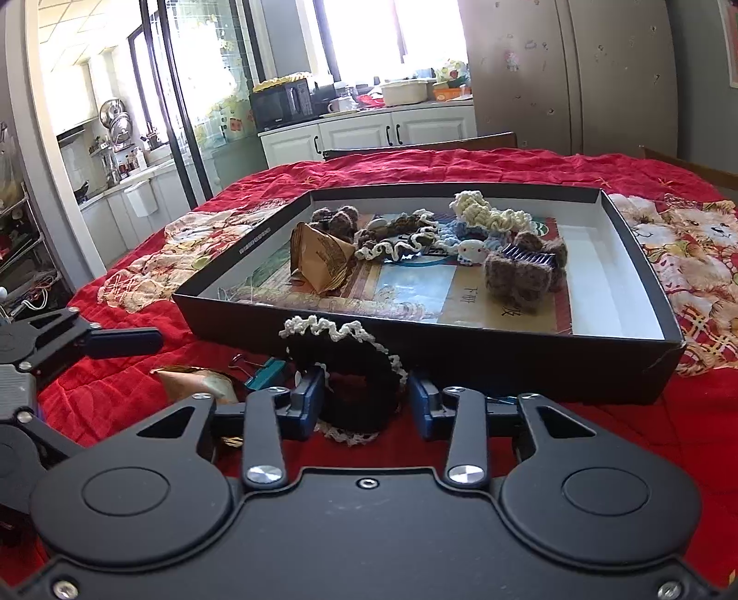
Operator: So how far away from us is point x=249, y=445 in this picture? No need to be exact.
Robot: about 0.06 meters
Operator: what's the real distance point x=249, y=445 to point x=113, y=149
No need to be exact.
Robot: about 4.21 meters
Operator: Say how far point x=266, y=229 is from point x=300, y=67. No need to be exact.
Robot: about 2.24 meters
